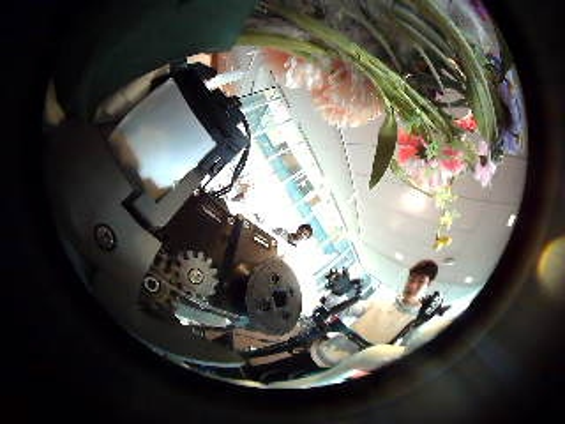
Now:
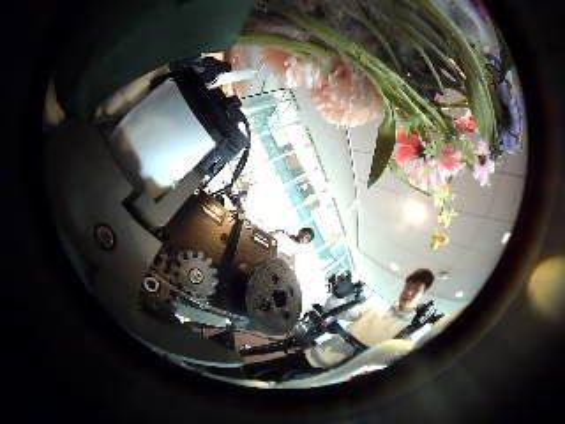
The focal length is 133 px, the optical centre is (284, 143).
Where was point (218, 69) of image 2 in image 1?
[206, 72]
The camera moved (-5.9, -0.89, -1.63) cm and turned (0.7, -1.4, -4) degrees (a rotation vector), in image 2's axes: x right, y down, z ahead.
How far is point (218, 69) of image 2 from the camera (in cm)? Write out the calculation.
Same point in image 1: (206, 72)
Lens distortion: too large to triangulate
Depth ≈ 207.2 cm
